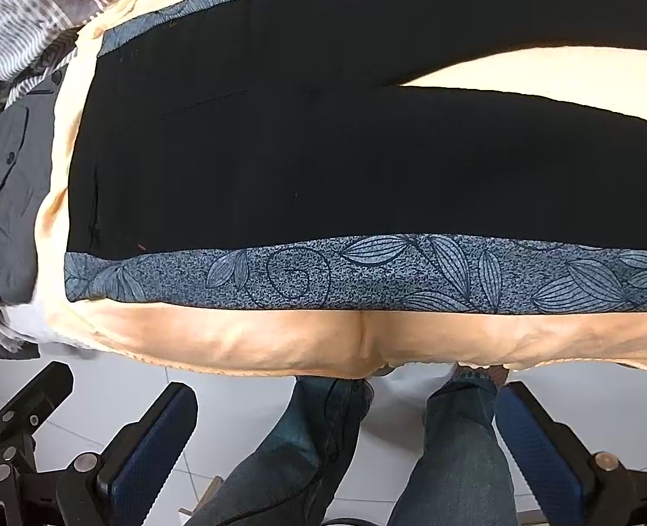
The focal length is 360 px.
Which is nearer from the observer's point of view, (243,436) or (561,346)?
(561,346)

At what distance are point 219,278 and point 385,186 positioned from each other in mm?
156

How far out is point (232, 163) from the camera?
11.45 inches

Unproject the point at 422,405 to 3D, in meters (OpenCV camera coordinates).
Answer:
(0.213, 0.307, 0.709)

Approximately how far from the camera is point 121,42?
1.123ft

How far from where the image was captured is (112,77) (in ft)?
1.118

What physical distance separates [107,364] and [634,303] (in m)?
1.252

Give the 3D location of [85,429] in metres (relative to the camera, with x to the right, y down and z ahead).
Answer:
(-0.922, 0.613, 1.026)

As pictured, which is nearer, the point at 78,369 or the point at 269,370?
the point at 269,370

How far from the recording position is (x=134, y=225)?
12.28 inches

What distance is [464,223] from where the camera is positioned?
0.251m

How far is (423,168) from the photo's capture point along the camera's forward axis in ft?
0.840

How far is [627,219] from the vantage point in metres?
0.208

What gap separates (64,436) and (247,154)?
59.99 inches

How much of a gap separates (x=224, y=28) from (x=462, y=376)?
72.6cm

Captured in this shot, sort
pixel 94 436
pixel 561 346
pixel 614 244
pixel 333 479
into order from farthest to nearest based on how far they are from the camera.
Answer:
pixel 94 436 → pixel 333 479 → pixel 561 346 → pixel 614 244

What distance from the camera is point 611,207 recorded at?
212mm
